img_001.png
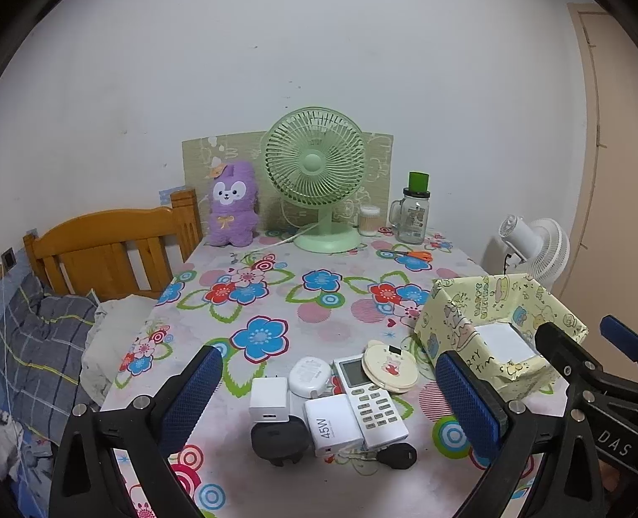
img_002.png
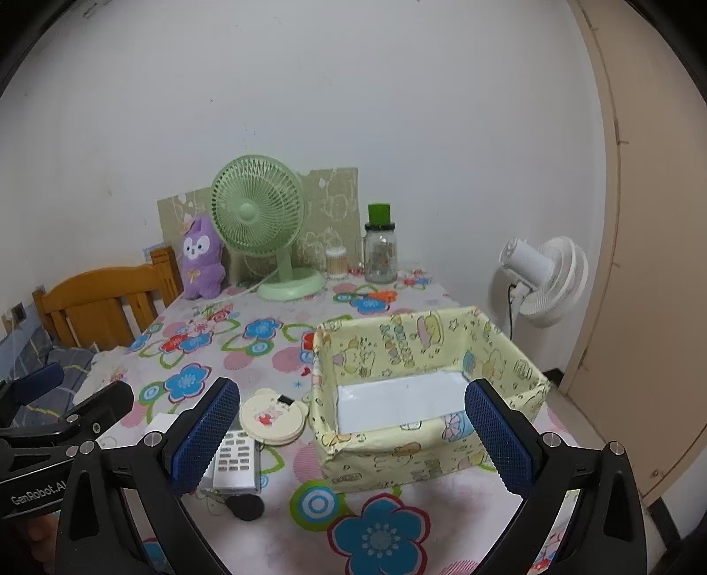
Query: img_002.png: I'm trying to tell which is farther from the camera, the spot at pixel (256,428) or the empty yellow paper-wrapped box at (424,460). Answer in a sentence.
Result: Looking at the spot at pixel (256,428) and the empty yellow paper-wrapped box at (424,460), the one further back is the spot at pixel (256,428).
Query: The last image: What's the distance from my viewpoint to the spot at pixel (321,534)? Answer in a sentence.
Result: From the lens, the spot at pixel (321,534) is about 6.5 inches away.
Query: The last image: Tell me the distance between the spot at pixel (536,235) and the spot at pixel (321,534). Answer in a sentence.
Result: The spot at pixel (536,235) and the spot at pixel (321,534) sit about 39.7 inches from each other.
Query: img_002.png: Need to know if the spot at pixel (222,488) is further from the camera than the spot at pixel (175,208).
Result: No
